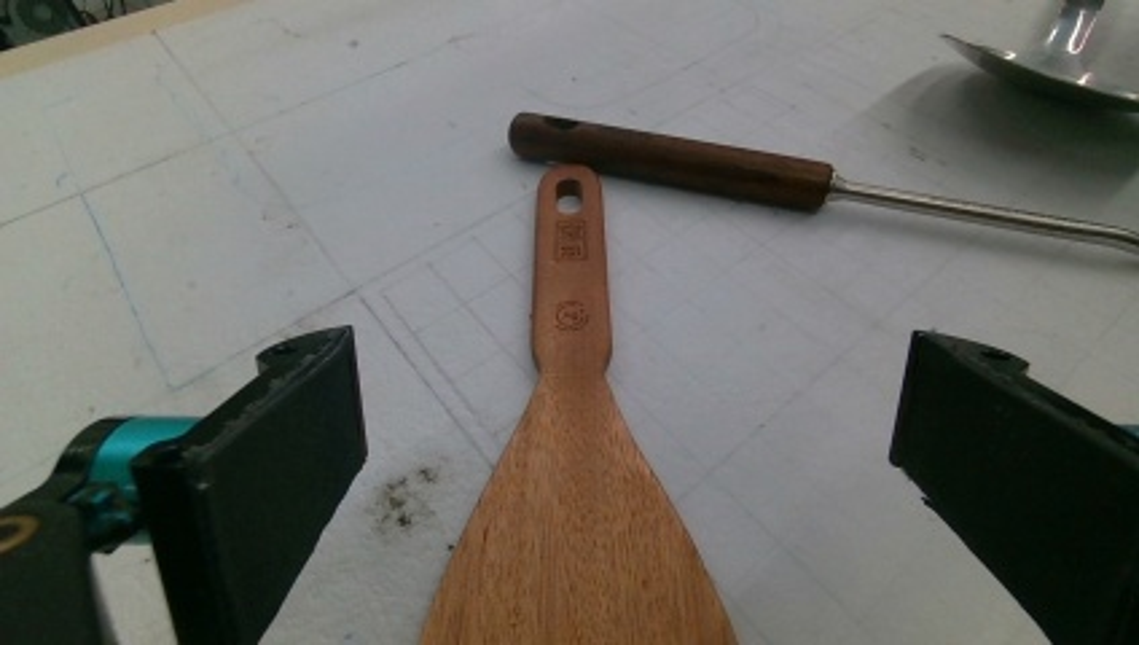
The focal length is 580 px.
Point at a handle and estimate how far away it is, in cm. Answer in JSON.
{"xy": [726, 170], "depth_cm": 22.1}
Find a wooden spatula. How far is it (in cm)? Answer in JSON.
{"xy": [576, 571], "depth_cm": 13.8}
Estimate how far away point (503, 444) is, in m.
0.165
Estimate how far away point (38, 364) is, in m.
0.186
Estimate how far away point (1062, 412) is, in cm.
7.0
